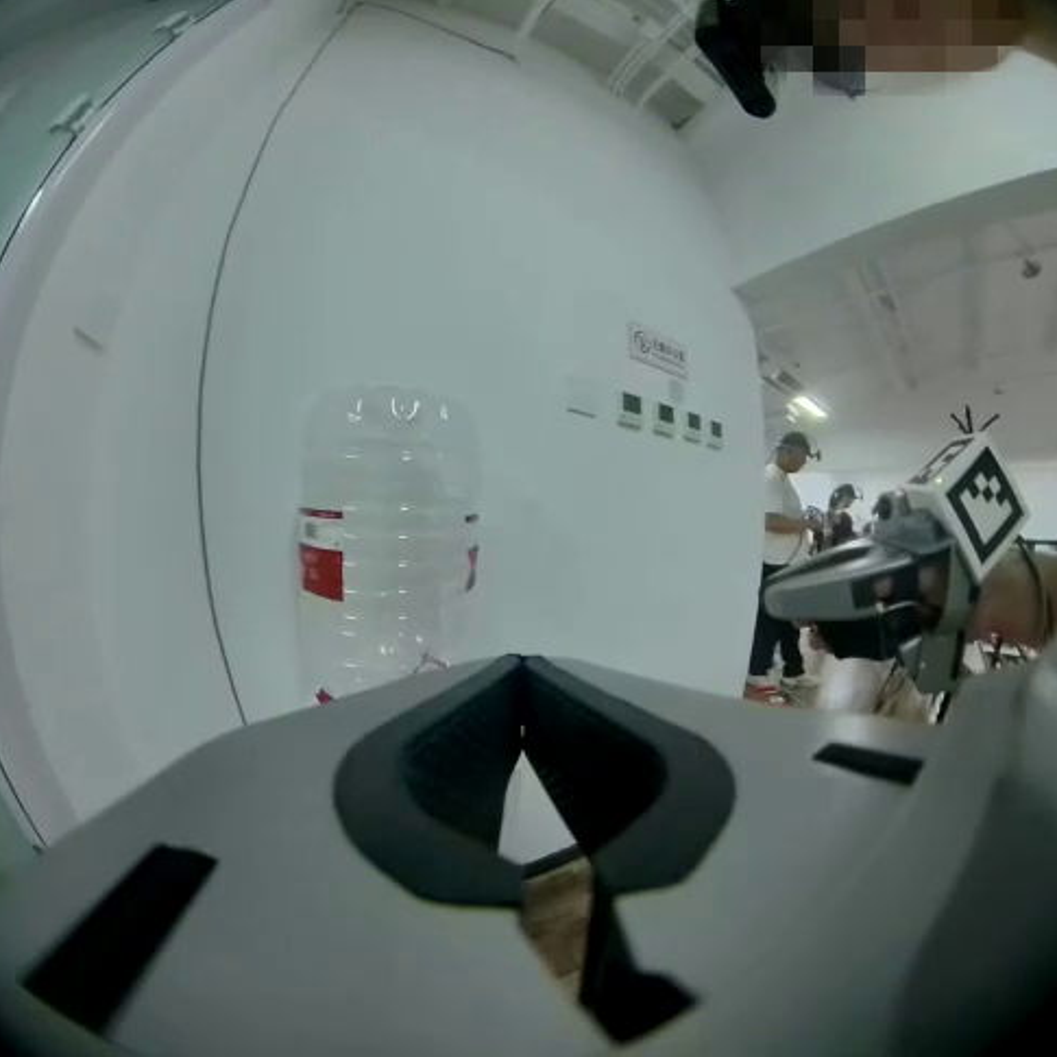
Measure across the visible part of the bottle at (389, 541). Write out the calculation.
Physical size: about 21.6 cm
Edges: (297, 541), (474, 541)
Size in pixels = 474 - 297 = 177 px
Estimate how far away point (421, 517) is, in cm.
36.1
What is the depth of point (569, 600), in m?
0.747
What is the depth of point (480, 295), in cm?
65.3
